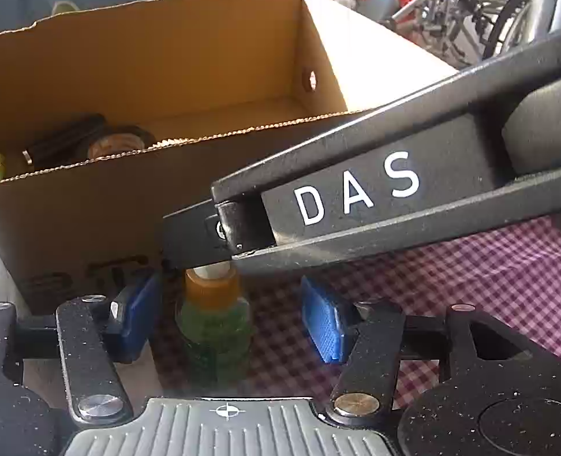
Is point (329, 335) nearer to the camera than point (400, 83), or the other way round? Point (329, 335).
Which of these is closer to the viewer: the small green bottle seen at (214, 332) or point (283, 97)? The small green bottle seen at (214, 332).
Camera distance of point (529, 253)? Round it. About 11 inches.
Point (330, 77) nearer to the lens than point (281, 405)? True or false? False.
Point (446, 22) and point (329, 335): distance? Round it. About 47 inches.
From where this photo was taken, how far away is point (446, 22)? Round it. About 41 inches.
